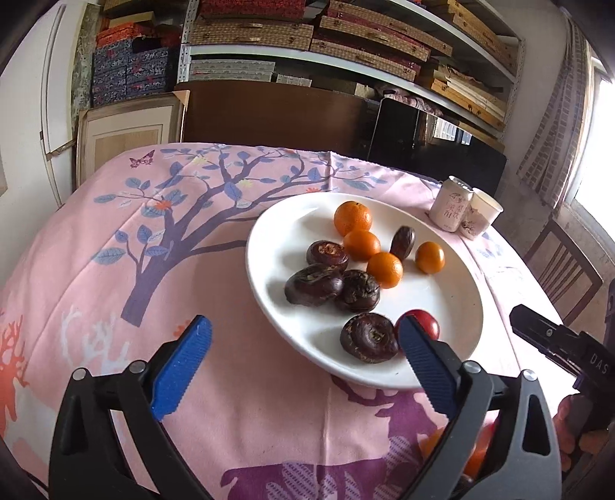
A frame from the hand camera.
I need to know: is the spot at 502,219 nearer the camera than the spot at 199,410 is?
nope

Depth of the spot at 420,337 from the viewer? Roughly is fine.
It's roughly 9 cm from the lens.

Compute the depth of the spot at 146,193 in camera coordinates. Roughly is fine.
Its depth is about 29 cm.

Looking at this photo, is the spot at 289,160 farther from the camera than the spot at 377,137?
nope

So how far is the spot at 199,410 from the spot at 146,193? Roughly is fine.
Around 31 cm, point to point.

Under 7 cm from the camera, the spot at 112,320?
nope

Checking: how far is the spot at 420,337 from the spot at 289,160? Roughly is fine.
Best guess: 42 cm.

